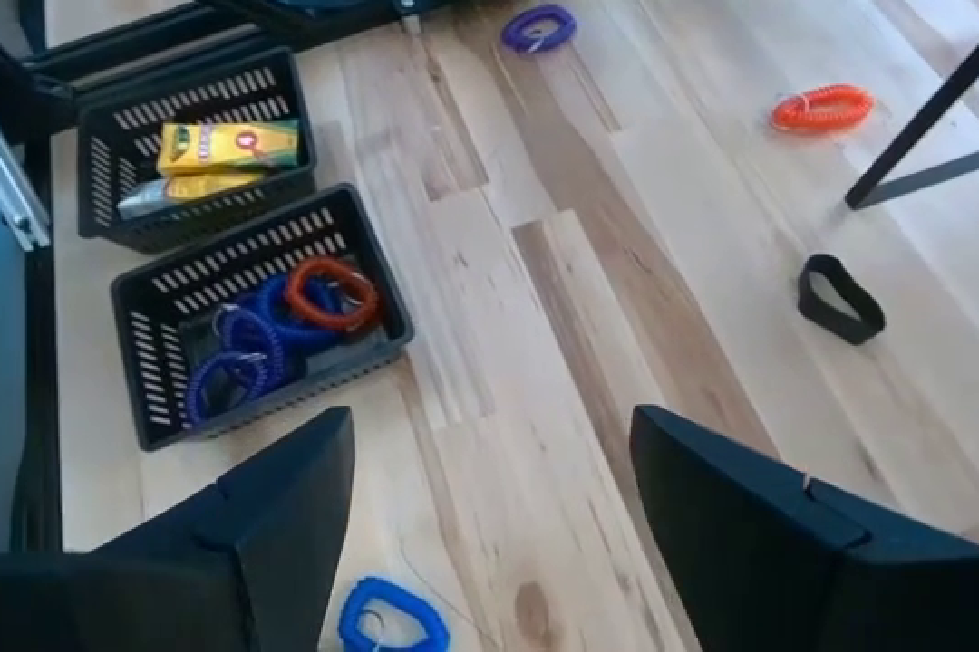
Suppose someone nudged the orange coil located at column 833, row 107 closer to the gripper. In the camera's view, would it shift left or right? left
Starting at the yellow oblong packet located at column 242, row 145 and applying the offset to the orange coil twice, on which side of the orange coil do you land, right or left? right
